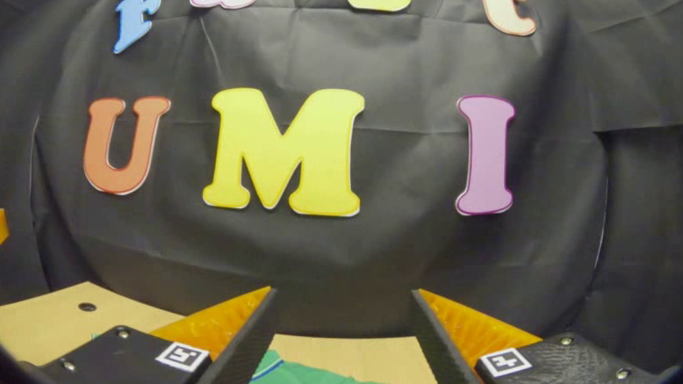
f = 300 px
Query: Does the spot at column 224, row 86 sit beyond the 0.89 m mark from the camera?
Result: No.
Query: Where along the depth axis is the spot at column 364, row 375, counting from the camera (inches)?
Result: ~18.6 in.
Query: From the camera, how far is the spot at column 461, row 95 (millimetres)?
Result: ~639 mm.
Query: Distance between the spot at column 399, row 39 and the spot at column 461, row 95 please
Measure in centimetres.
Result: ~25.0 cm.
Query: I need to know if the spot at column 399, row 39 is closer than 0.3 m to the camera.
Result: No.
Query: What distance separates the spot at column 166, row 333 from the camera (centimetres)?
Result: ~8.9 cm.
